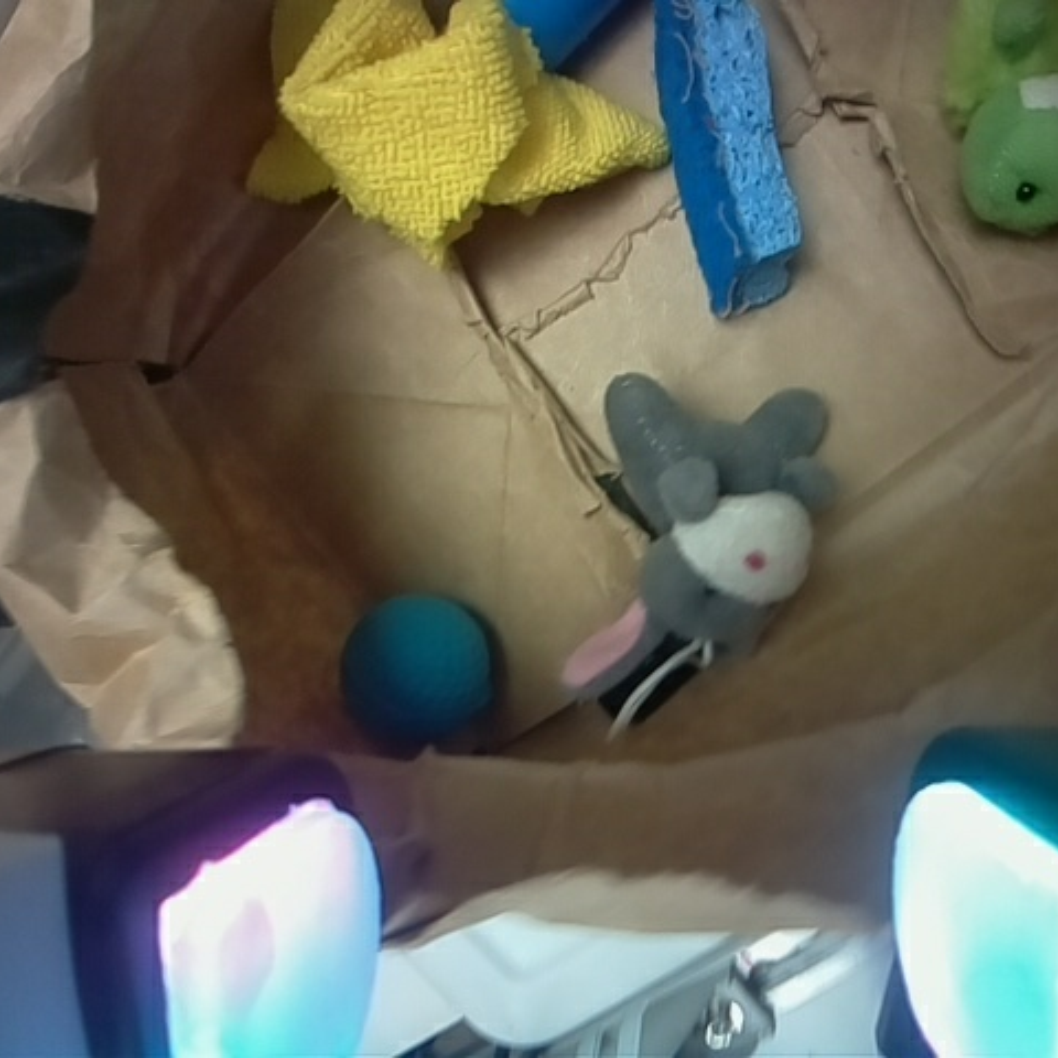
need width of the blue ball at column 417, row 677
Report lengths in meters.
Answer: I'd put it at 0.039 m.
